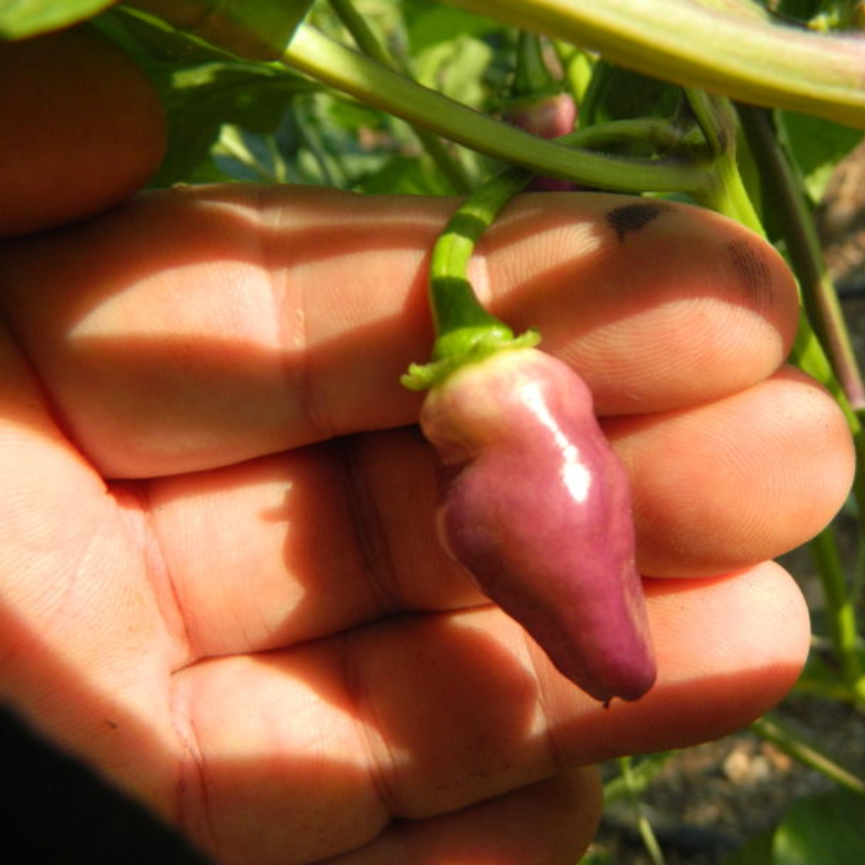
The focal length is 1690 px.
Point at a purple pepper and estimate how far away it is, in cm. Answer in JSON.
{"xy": [543, 516], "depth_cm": 15.1}
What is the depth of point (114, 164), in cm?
16.9
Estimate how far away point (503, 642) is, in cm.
20.0
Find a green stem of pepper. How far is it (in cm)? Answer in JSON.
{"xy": [862, 492], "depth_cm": 19.8}
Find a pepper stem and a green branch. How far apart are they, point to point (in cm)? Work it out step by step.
Pepper stem: at (458, 291), depth ~ 15.7 cm
Green branch: at (482, 127), depth ~ 15.4 cm
Difference across the image ~ 1.5 cm
Depth difference = 15.7 - 15.4 = 0.3 cm
Straight-line distance = sqrt(difference across the image**2 + depth difference**2) = sqrt(1.5**2 + 0.3**2) = 1.5 cm
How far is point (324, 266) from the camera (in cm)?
18.2
